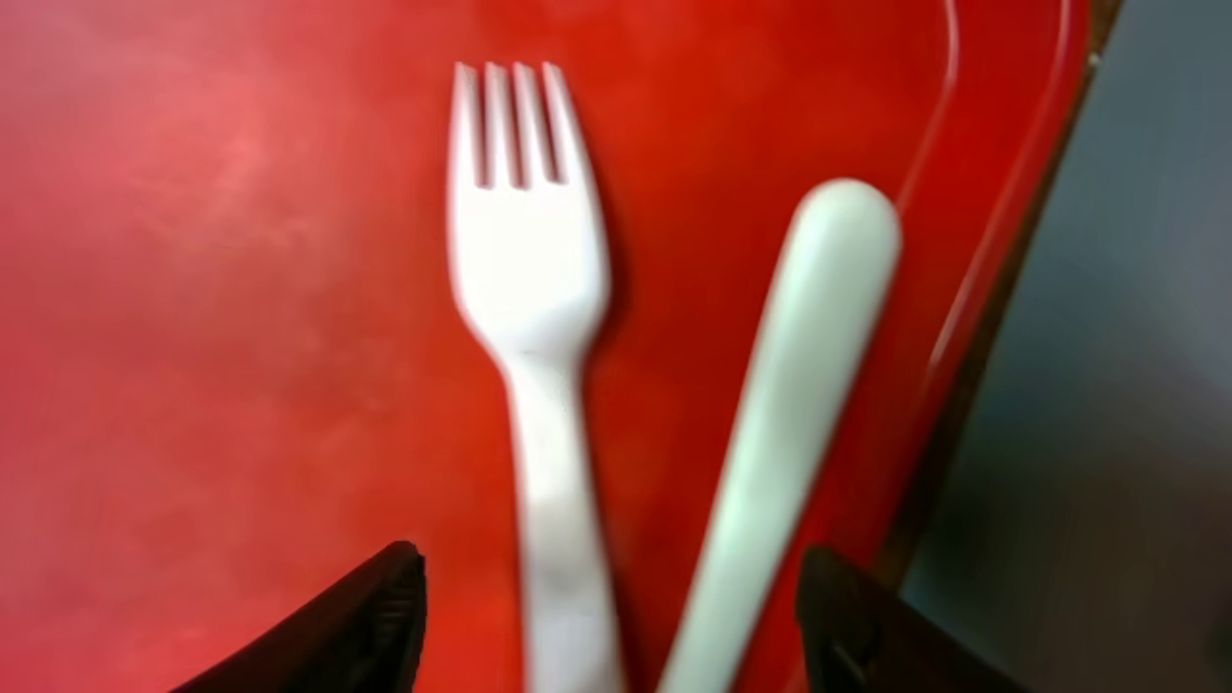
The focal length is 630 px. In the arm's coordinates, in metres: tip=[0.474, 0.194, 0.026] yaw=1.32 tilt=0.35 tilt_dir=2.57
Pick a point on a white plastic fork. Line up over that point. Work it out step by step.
White plastic fork: pixel (530, 330)
Where the gripper would land: (594, 510)
Offset right in the picture: about -0.012 m
Offset up in the picture: about 0.035 m
Picture right, in the arm's axes = (cos(yaw), sin(yaw)) = (cos(1.32), sin(1.32)) = (0.248, 0.969)
Picture up, in the arm's axes = (-sin(yaw), cos(yaw)) = (-0.969, 0.248)
Move = offset right * picture right + offset up * picture up = -0.012 * (0.248, 0.969) + 0.035 * (-0.969, 0.248) = (-0.037, -0.003) m
Goal = tip + move = (0.474, 0.194) + (-0.037, -0.003) = (0.437, 0.191) m
Length of the move = sqrt((-0.037)^2 + (-0.003)^2) = 0.037 m
Already lined up (within 0.02 m)? 0.037 >= 0.02, so no
